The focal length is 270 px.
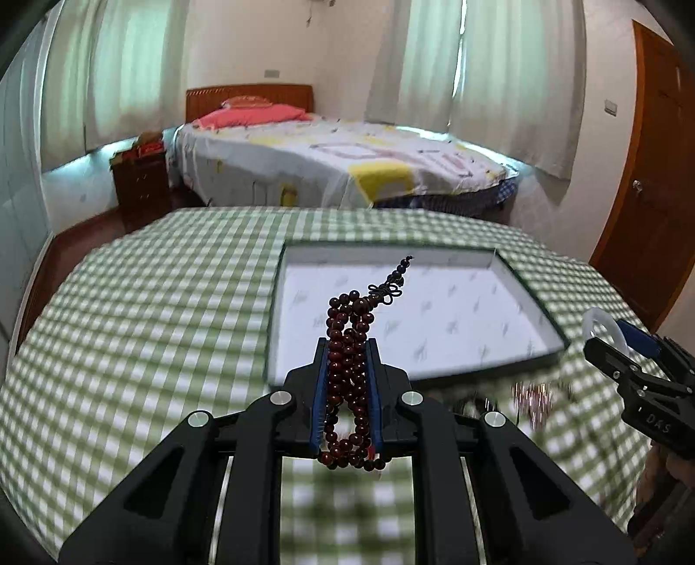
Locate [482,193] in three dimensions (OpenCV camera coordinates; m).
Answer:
(0.648, -0.423, 1.122)

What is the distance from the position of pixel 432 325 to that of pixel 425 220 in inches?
13.33

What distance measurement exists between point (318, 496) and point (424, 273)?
30.9 centimetres

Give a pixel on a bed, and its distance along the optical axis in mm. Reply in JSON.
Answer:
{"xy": [348, 165], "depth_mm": 590}

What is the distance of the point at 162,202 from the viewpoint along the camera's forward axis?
164.2 centimetres

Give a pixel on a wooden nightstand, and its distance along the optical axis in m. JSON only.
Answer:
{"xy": [141, 187], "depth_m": 1.447}

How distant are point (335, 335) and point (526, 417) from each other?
8.81 inches

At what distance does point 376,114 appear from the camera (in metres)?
1.89

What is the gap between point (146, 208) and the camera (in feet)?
5.13

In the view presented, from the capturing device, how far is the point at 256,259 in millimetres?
368

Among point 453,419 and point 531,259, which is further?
point 531,259

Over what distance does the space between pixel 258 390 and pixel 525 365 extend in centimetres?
26.6

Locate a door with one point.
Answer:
(649, 196)

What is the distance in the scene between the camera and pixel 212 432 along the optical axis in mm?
59

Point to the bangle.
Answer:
(603,324)

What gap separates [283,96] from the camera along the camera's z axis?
85.58 inches

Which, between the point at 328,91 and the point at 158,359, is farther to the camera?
the point at 328,91

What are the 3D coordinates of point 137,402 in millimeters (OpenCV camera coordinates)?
(-194, 111, 173)

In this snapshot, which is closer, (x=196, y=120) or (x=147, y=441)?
(x=147, y=441)

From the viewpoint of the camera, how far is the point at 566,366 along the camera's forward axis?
0.24 m

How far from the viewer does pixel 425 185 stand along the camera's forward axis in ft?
2.46

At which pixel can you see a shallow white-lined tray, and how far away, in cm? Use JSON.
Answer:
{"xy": [278, 305], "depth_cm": 27.0}
